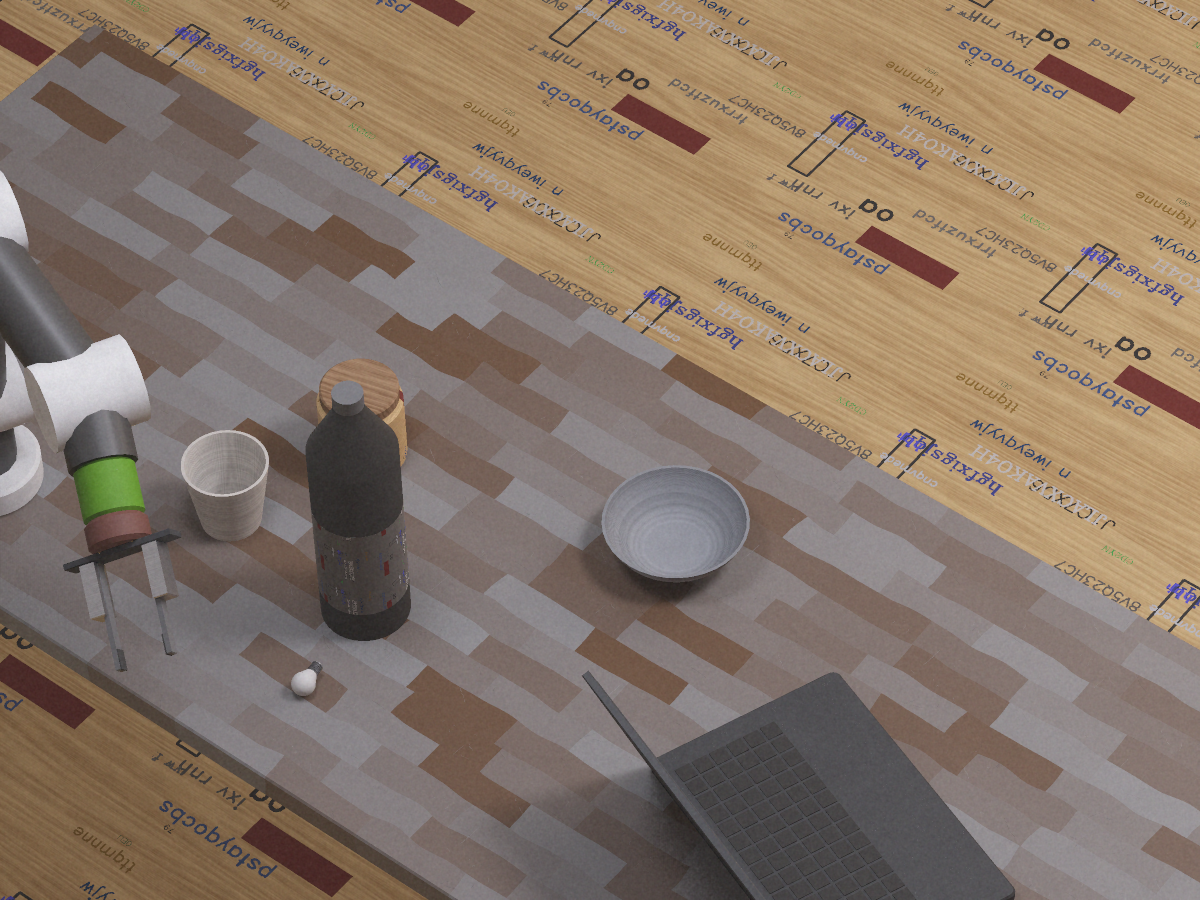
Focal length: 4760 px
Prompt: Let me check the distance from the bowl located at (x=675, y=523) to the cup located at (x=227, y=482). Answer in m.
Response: 0.45

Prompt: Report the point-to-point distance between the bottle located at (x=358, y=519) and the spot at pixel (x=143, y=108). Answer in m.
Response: 0.80

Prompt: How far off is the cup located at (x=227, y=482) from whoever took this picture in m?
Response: 4.72

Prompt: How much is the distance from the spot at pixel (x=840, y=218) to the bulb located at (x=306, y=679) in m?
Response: 1.61

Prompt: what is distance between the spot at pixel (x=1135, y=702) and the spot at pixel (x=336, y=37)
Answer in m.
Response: 2.02

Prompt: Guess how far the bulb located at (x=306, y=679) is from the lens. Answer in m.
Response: 4.55

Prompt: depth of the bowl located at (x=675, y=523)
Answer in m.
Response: 4.70

